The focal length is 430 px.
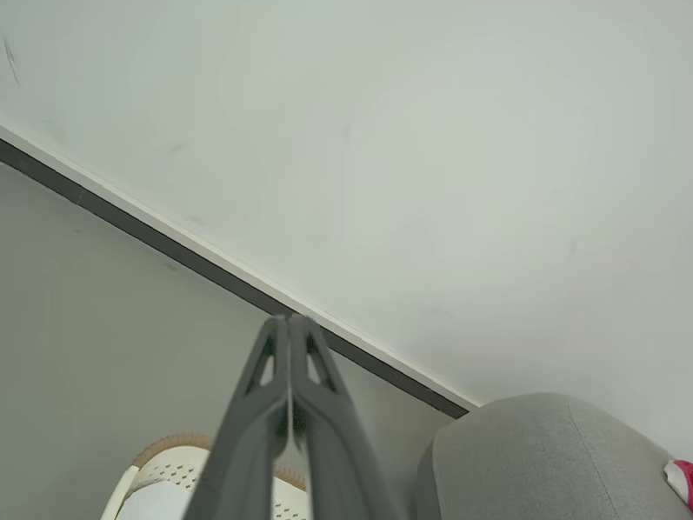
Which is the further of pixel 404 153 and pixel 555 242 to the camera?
pixel 555 242

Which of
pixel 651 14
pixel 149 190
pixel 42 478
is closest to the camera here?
pixel 42 478

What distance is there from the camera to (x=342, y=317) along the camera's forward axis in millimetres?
864

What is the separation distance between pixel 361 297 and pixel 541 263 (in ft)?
1.038

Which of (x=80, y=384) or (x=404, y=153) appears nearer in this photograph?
(x=80, y=384)

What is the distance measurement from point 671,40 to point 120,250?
33.66 inches

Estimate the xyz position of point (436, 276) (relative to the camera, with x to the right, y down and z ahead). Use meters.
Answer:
(0.162, 0.031, 0.808)

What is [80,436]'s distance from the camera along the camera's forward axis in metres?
0.462

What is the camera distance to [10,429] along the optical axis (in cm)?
41.5

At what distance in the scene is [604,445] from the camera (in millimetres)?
583

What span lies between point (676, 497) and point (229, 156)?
0.773 meters

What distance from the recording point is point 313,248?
773mm

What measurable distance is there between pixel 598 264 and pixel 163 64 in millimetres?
775

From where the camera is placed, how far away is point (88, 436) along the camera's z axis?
1.532 ft

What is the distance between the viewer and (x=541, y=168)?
2.293ft

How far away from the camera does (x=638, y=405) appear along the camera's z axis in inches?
39.54

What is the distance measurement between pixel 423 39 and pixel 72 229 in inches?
24.07

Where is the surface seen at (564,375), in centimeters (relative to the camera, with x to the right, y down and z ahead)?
(45.9, 24.7, 95.4)

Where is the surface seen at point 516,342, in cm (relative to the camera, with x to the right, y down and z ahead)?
(33.7, 16.8, 90.1)

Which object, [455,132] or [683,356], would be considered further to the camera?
[683,356]

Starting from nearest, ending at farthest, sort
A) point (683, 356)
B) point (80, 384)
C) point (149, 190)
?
point (80, 384), point (149, 190), point (683, 356)

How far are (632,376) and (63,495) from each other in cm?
105.8

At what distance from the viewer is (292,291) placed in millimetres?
828
